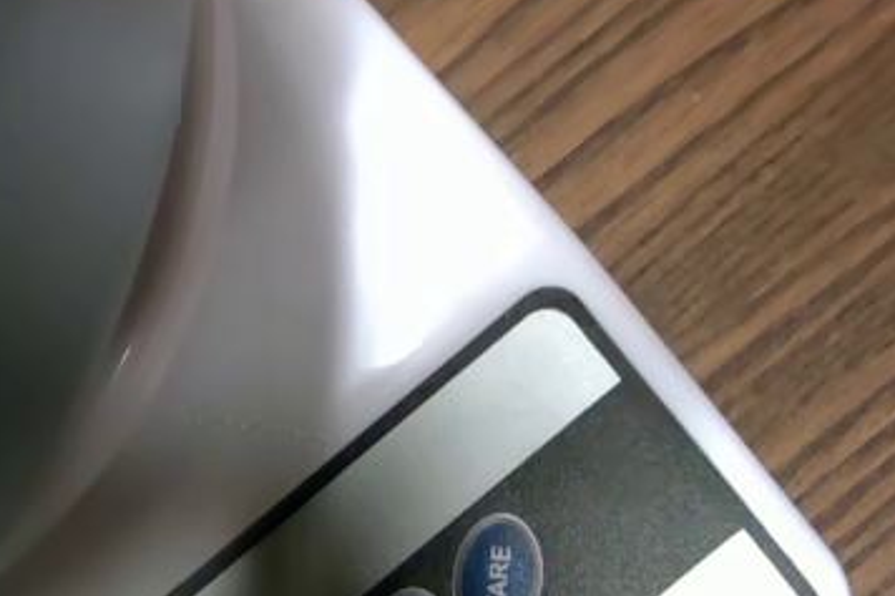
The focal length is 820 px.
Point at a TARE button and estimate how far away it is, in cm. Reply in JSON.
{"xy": [501, 551], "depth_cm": 10.1}
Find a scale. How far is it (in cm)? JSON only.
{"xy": [433, 481], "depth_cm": 10.1}
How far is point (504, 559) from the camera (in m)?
0.101
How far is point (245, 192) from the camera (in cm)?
10.2
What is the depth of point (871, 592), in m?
0.115
